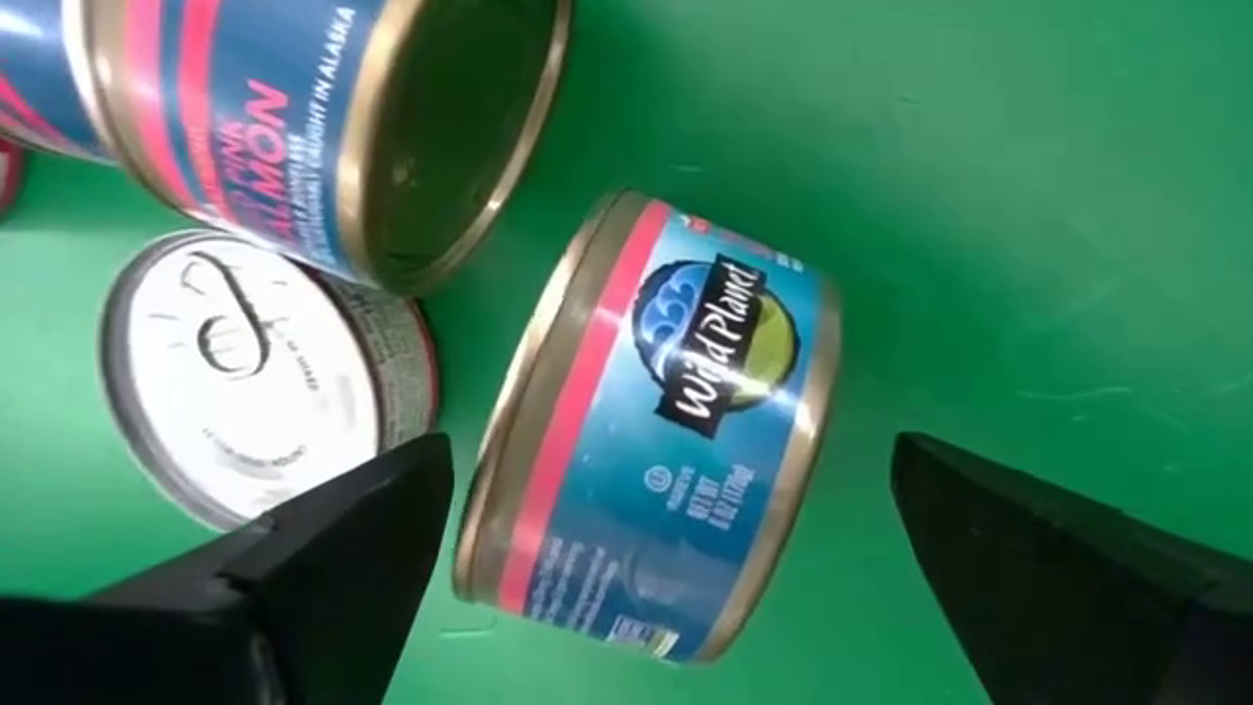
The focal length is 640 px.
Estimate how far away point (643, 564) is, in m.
0.089
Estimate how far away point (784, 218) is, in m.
0.149
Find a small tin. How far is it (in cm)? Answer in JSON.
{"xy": [658, 418], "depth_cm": 8.7}
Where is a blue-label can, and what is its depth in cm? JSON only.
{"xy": [327, 120], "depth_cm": 8.7}
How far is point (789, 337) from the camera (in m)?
0.094
